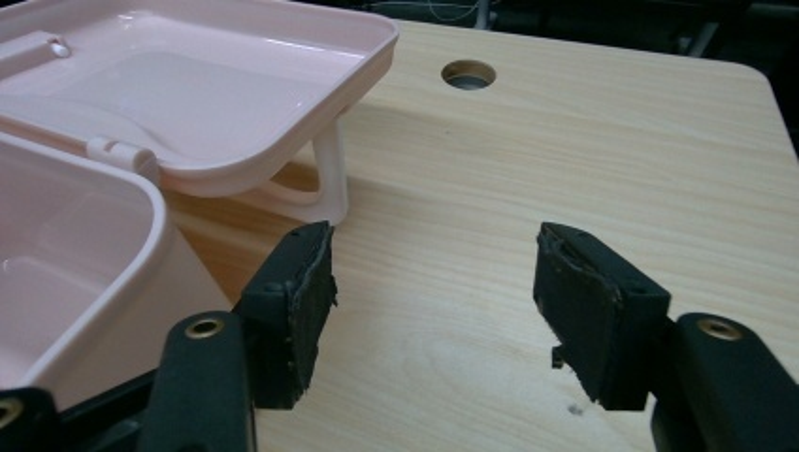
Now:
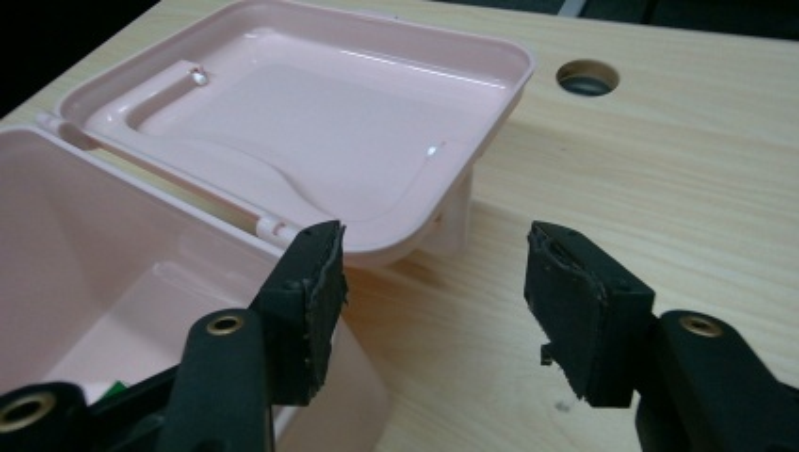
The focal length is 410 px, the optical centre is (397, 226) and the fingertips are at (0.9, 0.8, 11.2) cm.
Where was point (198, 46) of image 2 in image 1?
[62, 19]
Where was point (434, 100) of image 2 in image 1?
[311, 71]
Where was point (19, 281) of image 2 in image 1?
out of view
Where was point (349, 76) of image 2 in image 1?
[228, 53]
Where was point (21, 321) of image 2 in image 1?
out of view
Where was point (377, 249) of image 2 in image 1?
[212, 169]
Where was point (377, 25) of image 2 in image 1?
[256, 5]
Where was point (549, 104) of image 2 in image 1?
[435, 96]
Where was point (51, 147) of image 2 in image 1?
out of view
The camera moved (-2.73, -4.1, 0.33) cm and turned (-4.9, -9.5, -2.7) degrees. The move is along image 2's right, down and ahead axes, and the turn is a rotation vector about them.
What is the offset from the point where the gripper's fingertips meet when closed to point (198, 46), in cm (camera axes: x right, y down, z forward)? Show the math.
In image 1: (62, 19)
Lens distortion: small
With the camera's turn undone = (62, 19) rotated by (4.9, 9.5, 2.7) degrees = (160, -14)
Disparity in y = -14 − 46 = -60 px
Pixels from centre = -14 − 226 = -240 px
Depth = (focal length × move down − pixels from centre × move ahead) / disparity = (410 × (-4.1) − (-240) × 0.33) / (-60) = (-1681 − (-79.2)) / (-60) = -1601.8 / (-60) = 26.7 cm
Right of the camera ≈ -13.1 cm
Down from the camera ≈ -11.9 cm
From the fingertips = (right, down, depth) − fingertips = (-13.1, -11.9, 26.7) − (0.9, 0.8, 11.2) = (-14.0, -12.7, 15.5) cm
If I closed now, would that point be between the fingertips? no
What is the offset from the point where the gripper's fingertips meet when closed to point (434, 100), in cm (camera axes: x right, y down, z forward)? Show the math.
In image 1: (311, 71)
Lens distortion: small
With the camera's turn undone = (311, 71) rotated by (4.9, 9.5, 2.7) degrees = (387, 31)
Disparity in y = 31 − 100 = -69 px
Pixels from centre = 31 − 226 = -195 px
Depth = (focal length × move down − pixels from centre × move ahead) / disparity = (410 × (-4.1) − (-195) × 0.33) / (-69) = (-1681 − (-64.35)) / (-69) = -1616.65 / (-69) = 23.4 cm
Right of the camera = (x − centre x) × depth / focal length = (434 − 397) × 23.4 / 410 = 2.1 cm
Down from the camera = (y − centre y) × depth / focal length = (100 − 226) × 23.4 / 410 = -7.2 cm
From the fingertips = (right, down, depth) − fingertips = (2.1, -7.2, 23.4) − (0.9, 0.8, 11.2) = (1.2, -8.0, 12.2) cm
If I closed now, would that point be between the fingertips? no
